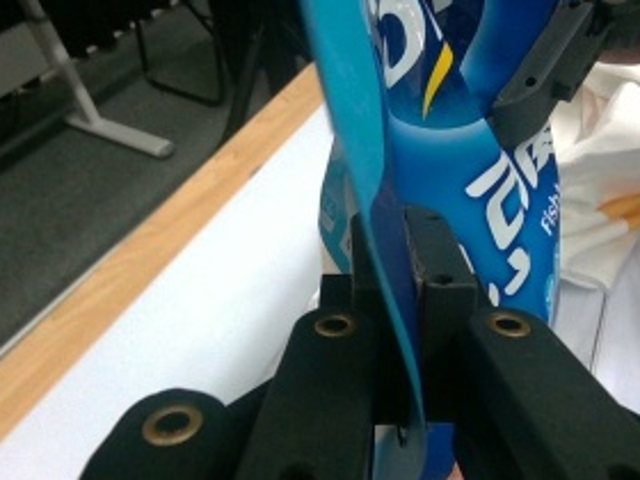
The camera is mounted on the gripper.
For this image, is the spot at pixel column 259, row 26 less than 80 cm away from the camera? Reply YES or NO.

NO.

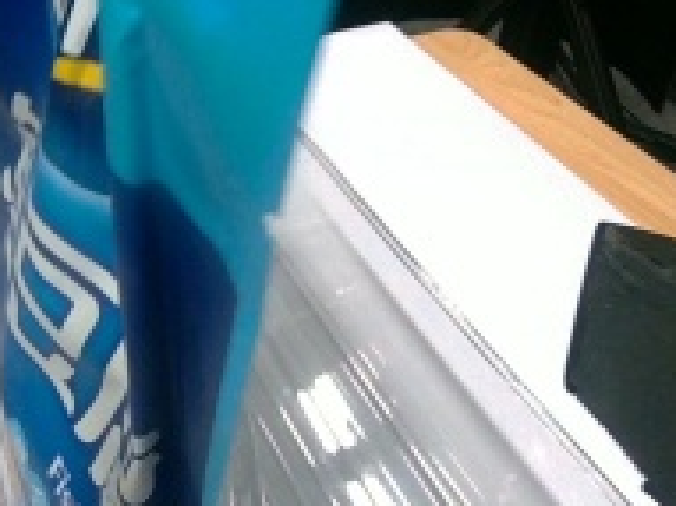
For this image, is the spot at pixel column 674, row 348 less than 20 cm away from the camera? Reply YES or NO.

YES.

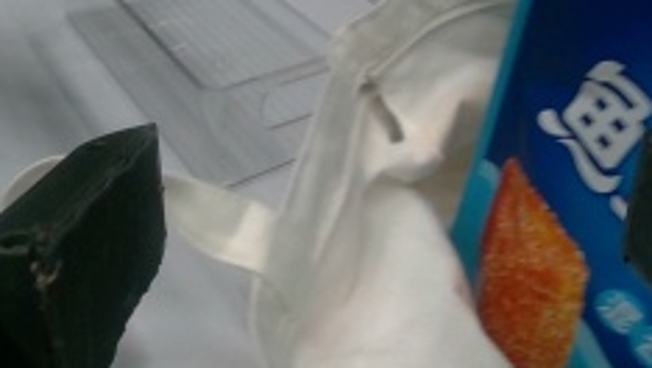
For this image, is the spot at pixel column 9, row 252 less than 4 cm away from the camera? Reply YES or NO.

NO.

